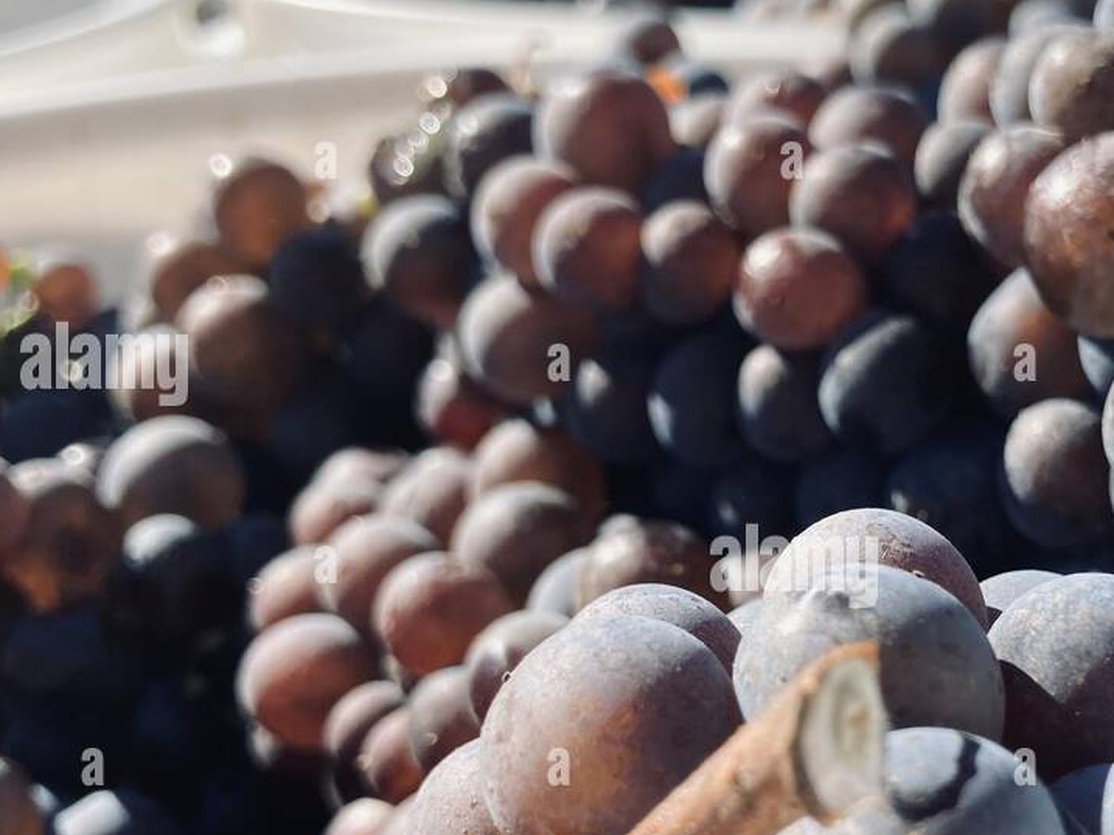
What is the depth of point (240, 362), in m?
0.242
